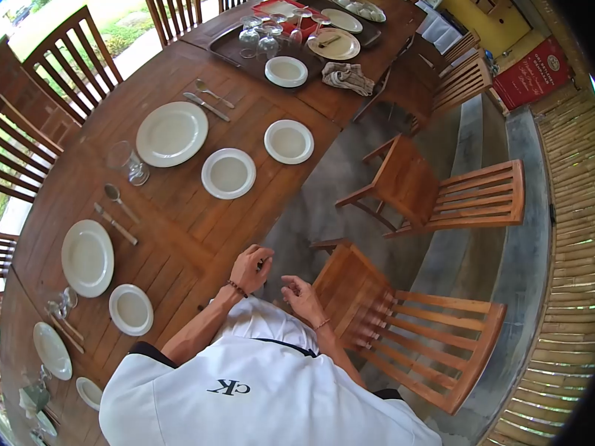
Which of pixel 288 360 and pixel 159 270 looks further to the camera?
pixel 159 270

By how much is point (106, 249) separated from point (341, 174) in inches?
54.19

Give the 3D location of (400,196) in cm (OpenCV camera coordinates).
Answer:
(52.0, -13.1, 106.6)

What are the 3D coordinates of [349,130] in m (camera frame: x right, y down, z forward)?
(0.388, -0.668, 1.551)

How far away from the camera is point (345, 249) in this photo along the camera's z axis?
94.7 cm

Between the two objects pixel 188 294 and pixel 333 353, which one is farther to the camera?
pixel 188 294

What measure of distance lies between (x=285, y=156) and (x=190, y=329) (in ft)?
1.673

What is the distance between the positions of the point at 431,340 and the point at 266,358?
0.691m

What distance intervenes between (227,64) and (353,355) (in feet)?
4.791

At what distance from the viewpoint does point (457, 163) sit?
1675mm

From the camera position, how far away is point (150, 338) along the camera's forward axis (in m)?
0.478

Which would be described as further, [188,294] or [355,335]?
[355,335]

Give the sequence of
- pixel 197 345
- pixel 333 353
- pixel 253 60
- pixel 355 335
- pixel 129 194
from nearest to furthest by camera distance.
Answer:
pixel 197 345
pixel 333 353
pixel 129 194
pixel 253 60
pixel 355 335

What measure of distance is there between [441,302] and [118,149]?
1212 mm

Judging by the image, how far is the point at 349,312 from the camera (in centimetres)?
92.7

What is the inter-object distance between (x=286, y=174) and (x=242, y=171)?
0.125 metres

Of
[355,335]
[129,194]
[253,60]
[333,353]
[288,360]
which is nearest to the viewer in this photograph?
[288,360]

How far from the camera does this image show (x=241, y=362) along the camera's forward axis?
0.301 m

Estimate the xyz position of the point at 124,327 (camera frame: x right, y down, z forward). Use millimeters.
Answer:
(-480, 301, 458)

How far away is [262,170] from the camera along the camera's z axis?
2.063 ft

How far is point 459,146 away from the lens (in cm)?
182.3

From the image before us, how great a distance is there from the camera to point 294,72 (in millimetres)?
675

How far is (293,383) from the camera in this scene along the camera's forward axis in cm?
25.3
